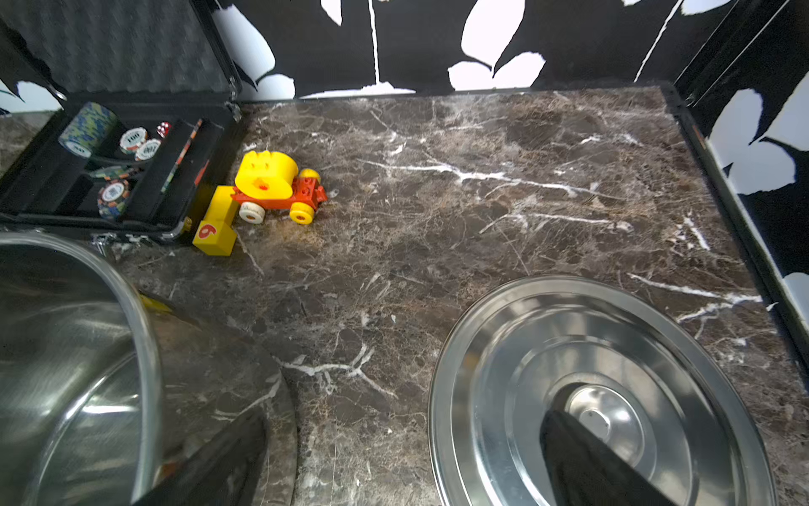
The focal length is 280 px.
Which is closest to the pincers, the lid seen at [560, 341] or the yellow-and-red toy vehicle seen at [271, 183]?
[1] the lid
[2] the yellow-and-red toy vehicle
=> 1
